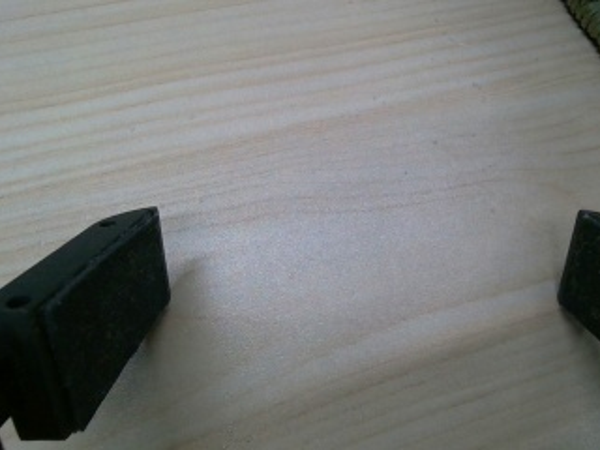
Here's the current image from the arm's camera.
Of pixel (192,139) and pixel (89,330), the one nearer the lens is pixel (89,330).
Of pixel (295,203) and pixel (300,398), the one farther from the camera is pixel (295,203).
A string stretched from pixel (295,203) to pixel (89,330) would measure 8cm.
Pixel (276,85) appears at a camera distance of 16cm.
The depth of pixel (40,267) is 7cm.
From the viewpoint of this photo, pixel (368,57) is 17cm away.
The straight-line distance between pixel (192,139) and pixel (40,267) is 9cm.
